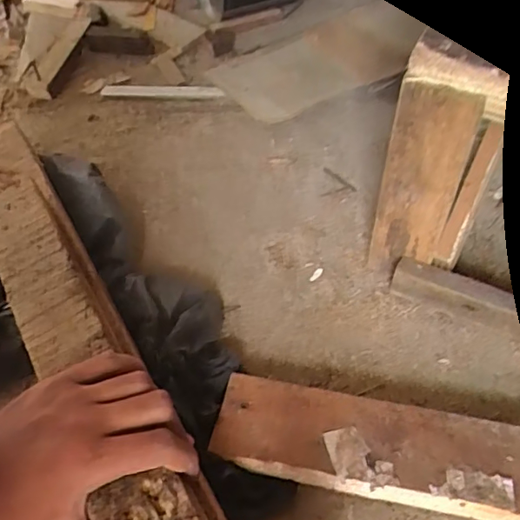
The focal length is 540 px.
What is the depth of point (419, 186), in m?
0.407
